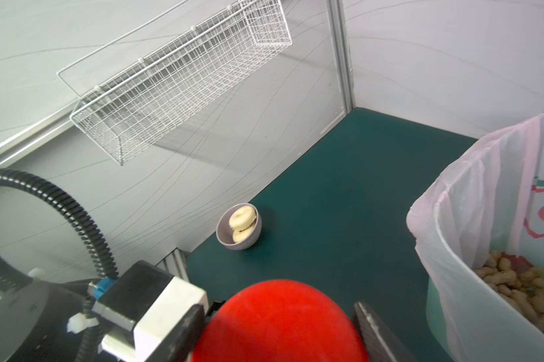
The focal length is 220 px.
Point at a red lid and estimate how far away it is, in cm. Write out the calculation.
Pixel: (277, 334)
Endpoints: (201, 336), (359, 336)
Size in pixels = 359 - 201 = 158 px
Actual size ≈ 5.8 cm
Depth = focal length × actual size / size in pixels = 220 × 5.8 / 158 = 8.1 cm
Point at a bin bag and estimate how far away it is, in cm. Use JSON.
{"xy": [516, 290], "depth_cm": 27.3}
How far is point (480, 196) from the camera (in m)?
0.212
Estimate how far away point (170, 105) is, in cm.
48.7
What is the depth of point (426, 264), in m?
0.213
